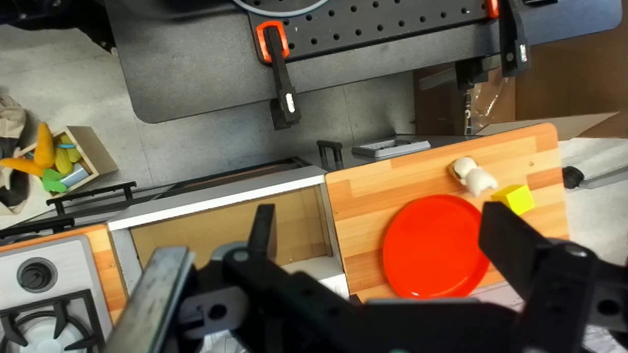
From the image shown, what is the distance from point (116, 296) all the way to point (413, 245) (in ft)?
1.527

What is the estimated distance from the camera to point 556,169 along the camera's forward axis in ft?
2.165

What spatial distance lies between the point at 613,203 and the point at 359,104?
3.803ft

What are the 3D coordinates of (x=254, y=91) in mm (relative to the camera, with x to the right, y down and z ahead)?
(-81, -117, 515)

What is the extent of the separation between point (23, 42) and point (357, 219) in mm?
1052

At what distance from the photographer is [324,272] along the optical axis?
0.624 m

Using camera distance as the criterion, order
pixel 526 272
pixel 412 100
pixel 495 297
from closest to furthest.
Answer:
pixel 526 272, pixel 495 297, pixel 412 100

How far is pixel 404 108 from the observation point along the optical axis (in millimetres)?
1264

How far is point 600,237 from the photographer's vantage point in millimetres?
1533

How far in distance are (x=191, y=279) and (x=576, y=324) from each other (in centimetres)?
9.4

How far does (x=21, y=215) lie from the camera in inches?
41.47

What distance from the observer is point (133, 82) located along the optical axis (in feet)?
1.620

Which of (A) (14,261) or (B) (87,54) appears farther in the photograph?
(B) (87,54)

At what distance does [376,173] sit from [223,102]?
251 mm

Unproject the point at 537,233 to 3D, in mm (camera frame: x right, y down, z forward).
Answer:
(77, 20, 129)

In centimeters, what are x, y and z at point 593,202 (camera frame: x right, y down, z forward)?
(112.3, 10.6, 151.1)

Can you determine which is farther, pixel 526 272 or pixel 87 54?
pixel 87 54

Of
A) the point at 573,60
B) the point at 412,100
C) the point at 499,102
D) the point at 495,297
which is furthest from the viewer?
the point at 412,100

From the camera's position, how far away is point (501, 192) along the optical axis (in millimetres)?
626

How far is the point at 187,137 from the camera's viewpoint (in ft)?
3.717

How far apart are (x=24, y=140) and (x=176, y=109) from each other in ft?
2.695

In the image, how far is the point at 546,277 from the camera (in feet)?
0.313

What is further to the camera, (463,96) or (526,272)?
(463,96)
